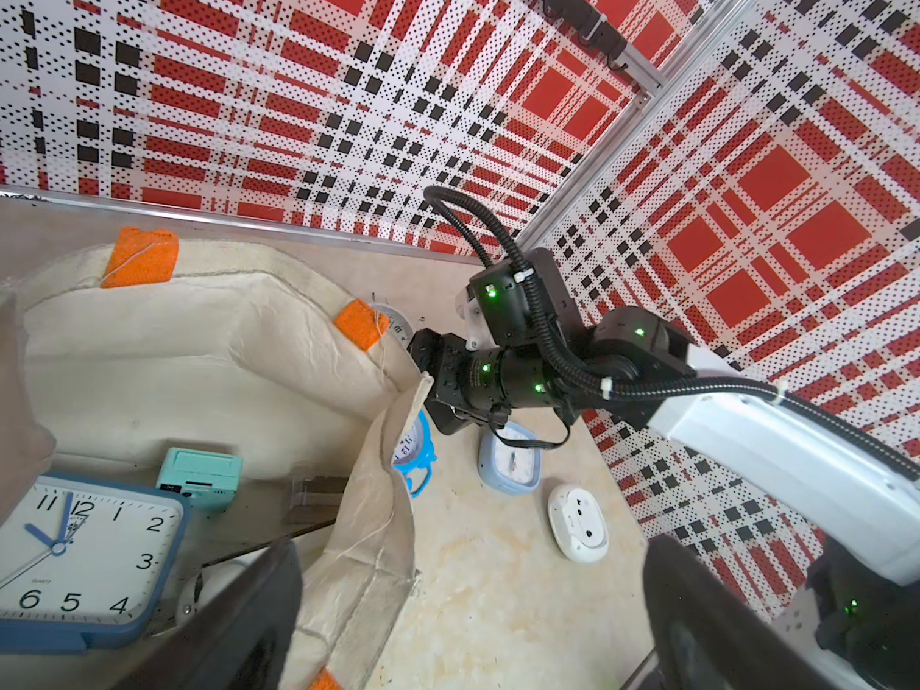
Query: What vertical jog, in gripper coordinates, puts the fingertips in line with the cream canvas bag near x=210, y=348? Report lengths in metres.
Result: 0.086 m down
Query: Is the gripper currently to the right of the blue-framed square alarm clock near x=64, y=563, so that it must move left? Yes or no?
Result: yes
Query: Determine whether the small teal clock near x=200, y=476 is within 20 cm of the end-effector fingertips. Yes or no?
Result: no
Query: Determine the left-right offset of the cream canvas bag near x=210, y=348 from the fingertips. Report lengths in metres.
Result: 0.225 m to the left
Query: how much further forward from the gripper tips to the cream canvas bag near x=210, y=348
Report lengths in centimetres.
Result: 24.6 cm
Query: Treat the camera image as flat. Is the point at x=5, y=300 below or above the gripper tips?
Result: above
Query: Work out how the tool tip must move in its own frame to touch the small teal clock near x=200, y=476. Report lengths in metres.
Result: 0.234 m to the left, 0.178 m down, 0.200 m forward
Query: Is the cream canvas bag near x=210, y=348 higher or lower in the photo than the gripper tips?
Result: higher
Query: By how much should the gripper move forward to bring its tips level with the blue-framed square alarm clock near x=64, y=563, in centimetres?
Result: 13.4 cm
